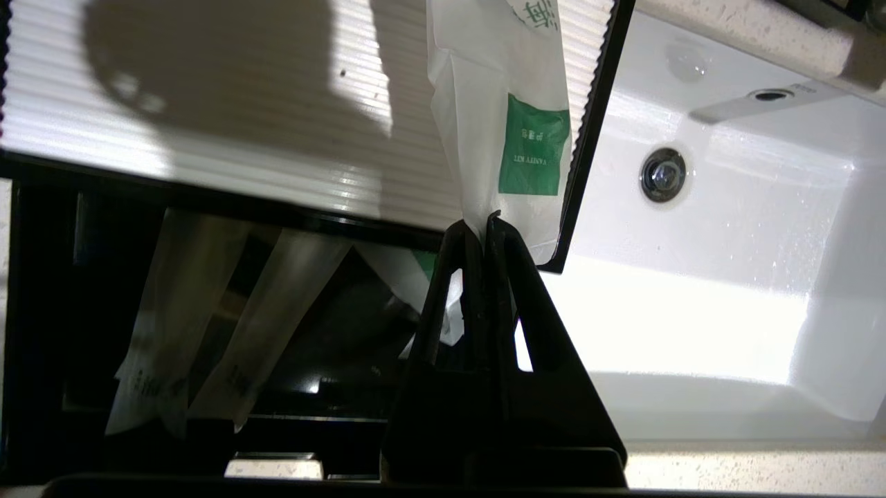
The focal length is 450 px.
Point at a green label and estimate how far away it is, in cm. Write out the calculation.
Location: (536, 133)
Endpoints: (529, 194), (539, 109)
Size in pixels = √((539 − 529)² + (194 − 109)²) = 86 px
True size ≈ 2.6 cm
Depth = focal length × true size ÷ size in pixels = 450 × 2.6 ÷ 86 = 13.6 cm
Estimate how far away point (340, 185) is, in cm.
17.8
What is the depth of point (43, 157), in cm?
14.9
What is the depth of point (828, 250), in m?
0.509
